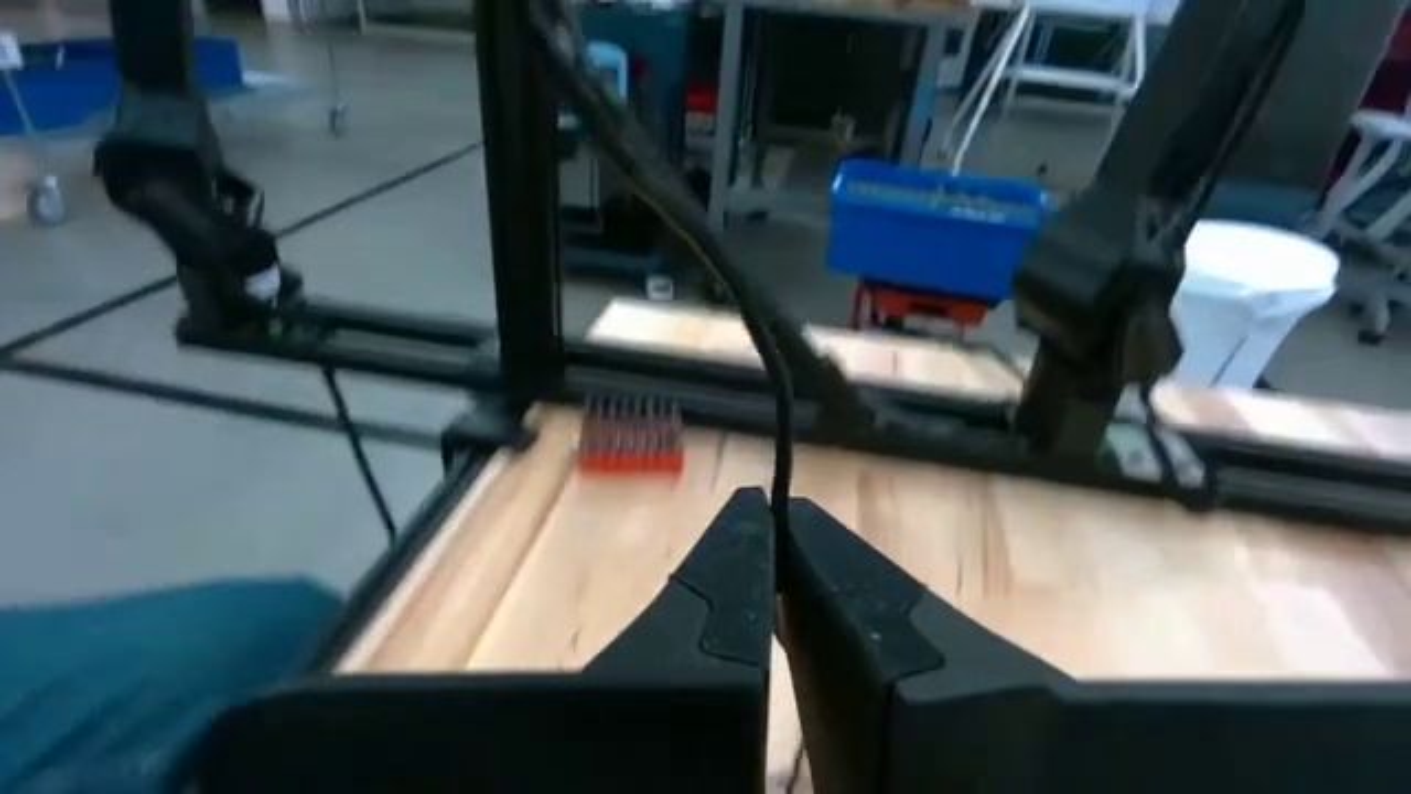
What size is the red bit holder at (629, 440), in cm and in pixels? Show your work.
True size ≈ 6.5 cm
Edges: (580, 435), (682, 435)
Size in pixels = 682 − 580 = 102 px
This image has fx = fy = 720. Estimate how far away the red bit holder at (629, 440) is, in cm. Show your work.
Distance from the camera = focal length × true size ÷ size in pixels = 720 × 6.5 ÷ 102 = 45.9 cm
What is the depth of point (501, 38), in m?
0.380
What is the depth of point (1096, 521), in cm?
43.6
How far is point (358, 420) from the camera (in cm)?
170.5
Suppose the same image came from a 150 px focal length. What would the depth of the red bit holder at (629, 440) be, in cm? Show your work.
Distance from the camera = focal length × true size ÷ size in pixels = 150 × 6.5 ÷ 102 = 9.6 cm
